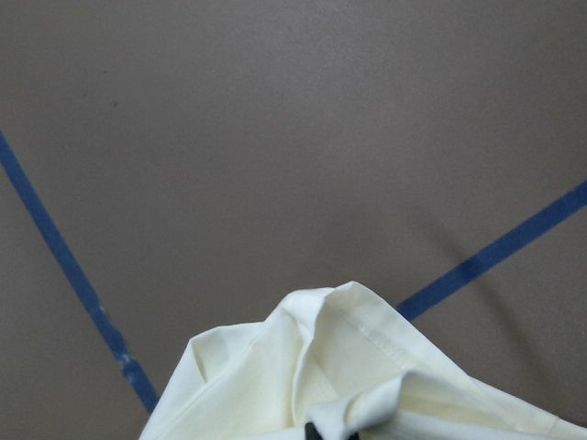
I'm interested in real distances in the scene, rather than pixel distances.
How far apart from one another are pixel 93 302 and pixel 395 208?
6.85 inches

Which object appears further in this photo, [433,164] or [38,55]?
[38,55]

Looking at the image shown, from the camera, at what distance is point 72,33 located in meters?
0.252

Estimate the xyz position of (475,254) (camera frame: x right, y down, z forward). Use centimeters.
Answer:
(8.9, 1.8, 20.8)

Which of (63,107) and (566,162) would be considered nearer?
(566,162)

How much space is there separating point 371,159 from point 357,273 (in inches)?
2.35

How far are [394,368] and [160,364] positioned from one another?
123 millimetres

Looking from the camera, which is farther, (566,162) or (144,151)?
(144,151)

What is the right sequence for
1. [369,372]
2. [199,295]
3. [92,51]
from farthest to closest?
[92,51], [199,295], [369,372]

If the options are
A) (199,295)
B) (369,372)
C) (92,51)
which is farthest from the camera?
(92,51)

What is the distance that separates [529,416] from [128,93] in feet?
0.870

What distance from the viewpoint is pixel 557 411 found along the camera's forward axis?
0.629ft

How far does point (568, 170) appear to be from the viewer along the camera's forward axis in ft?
0.674

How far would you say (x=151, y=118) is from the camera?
0.241m

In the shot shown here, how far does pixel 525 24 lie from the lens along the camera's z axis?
8.44 inches

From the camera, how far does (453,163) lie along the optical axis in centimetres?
21.4

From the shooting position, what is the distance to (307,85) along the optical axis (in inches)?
8.99

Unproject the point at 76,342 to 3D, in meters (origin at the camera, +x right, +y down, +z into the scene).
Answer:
(-0.122, 0.069, 0.237)

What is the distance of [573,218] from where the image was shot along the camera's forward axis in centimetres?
20.3

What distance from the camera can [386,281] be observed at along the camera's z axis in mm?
213

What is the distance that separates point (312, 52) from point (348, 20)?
0.083 feet

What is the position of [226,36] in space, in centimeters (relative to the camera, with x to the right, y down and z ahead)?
(-3.9, -10.3, 23.8)

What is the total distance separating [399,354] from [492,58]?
0.155 metres
